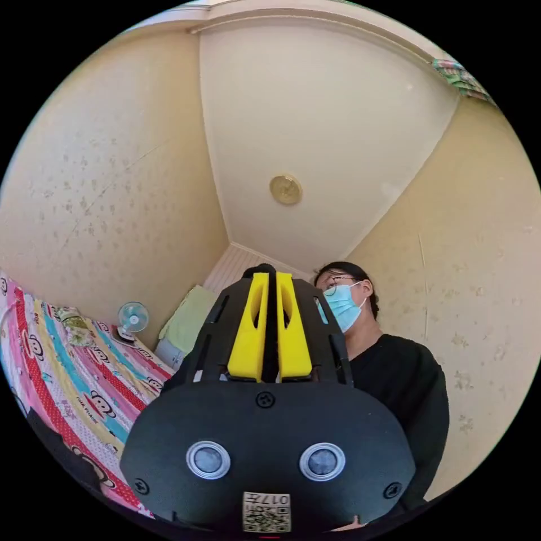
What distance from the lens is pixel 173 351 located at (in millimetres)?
2096

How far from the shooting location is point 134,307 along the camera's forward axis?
1326 mm

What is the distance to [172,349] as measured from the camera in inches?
83.10

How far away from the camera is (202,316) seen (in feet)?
7.983

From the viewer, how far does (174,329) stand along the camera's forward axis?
88.50 inches
